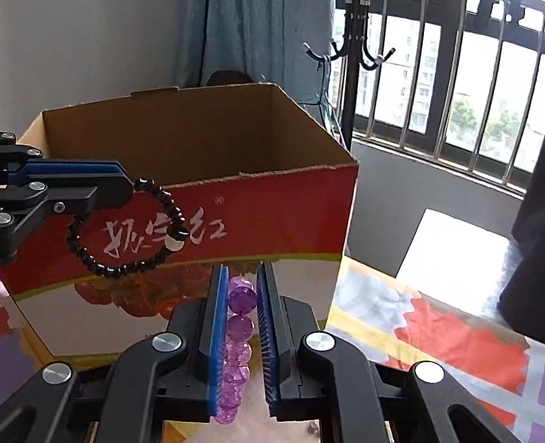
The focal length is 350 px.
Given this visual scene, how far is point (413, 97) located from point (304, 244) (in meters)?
0.959

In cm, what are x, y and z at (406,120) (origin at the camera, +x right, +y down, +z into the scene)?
(44.9, -32.4, 107.8)

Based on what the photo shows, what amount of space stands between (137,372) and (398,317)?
1.279ft

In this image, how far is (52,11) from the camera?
75.5 cm

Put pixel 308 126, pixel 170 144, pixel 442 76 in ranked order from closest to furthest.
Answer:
pixel 308 126 < pixel 170 144 < pixel 442 76

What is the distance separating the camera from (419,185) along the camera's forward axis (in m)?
1.094

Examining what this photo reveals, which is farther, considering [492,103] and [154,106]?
[492,103]

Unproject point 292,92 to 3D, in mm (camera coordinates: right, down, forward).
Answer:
(65, -392, 1033)

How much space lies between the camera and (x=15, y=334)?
338 mm

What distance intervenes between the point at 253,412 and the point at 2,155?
300mm

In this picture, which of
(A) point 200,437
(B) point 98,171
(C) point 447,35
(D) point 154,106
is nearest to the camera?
(B) point 98,171

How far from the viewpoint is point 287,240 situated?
0.932ft

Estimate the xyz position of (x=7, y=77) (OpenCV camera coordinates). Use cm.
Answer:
(-74.8, -39.9, 73.3)

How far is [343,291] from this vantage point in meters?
0.436

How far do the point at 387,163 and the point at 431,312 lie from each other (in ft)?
2.669

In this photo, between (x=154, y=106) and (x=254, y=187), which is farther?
(x=154, y=106)

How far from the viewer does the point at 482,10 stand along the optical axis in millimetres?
734

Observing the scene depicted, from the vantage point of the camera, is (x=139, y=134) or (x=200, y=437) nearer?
(x=200, y=437)

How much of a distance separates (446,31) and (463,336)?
36.10 inches

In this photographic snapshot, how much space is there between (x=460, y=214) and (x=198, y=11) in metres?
1.156

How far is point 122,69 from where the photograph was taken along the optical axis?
1.065 meters

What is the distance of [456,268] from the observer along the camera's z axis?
792mm

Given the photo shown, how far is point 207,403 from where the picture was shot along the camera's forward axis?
69 millimetres
